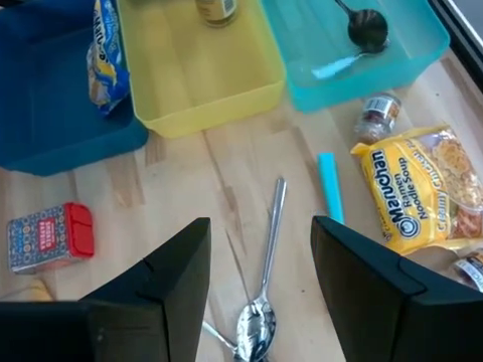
Exercise: find the lateral displacement from the fingertips to the yellow ramen packet seen at (x=430, y=192). right: 0.191 m
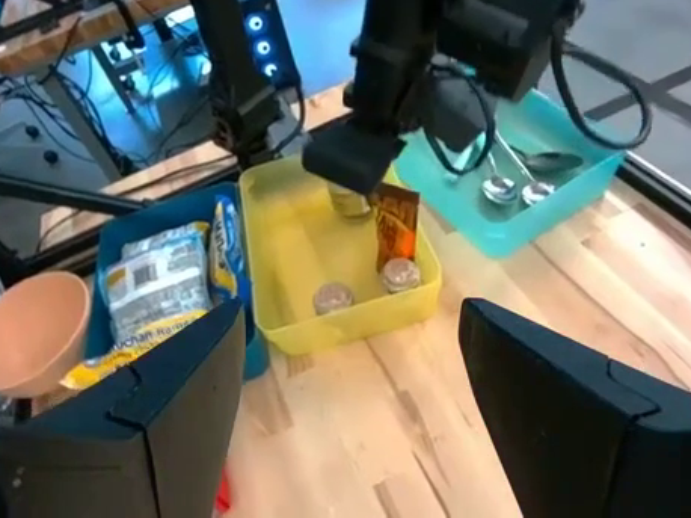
Exercise: find the lateral displacement from the fingertips to the orange packet seen at (x=394, y=200). right: 0.066 m
